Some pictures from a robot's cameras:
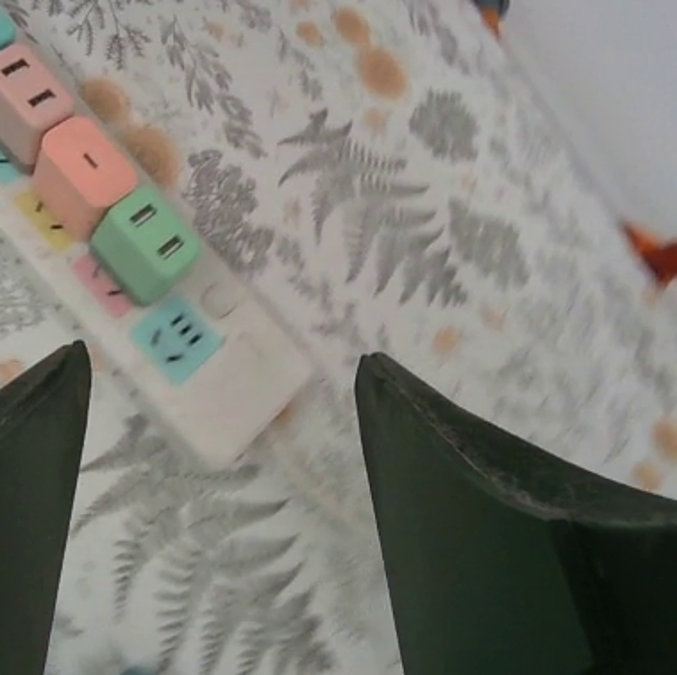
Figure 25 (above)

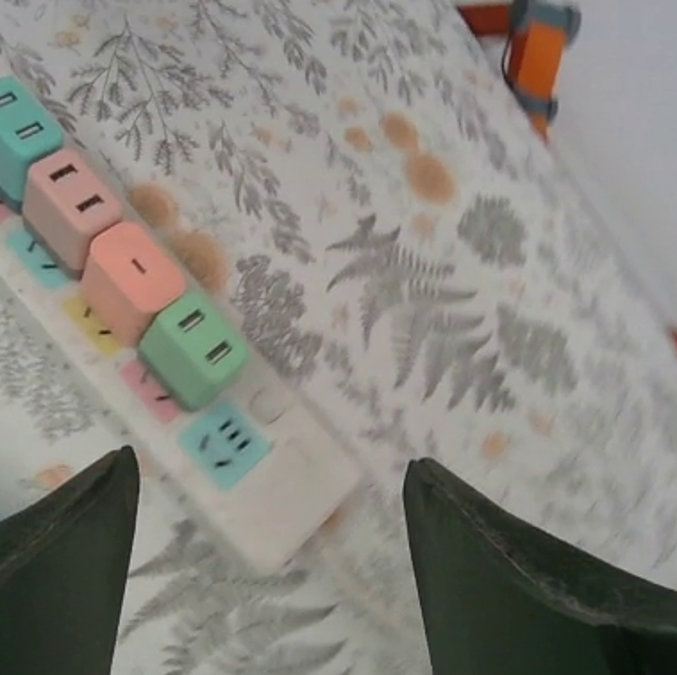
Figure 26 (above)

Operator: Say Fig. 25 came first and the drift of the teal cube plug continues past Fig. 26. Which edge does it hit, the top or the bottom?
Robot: the bottom
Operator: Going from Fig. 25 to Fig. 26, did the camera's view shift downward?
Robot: no
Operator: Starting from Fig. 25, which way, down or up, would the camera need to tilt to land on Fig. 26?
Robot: up
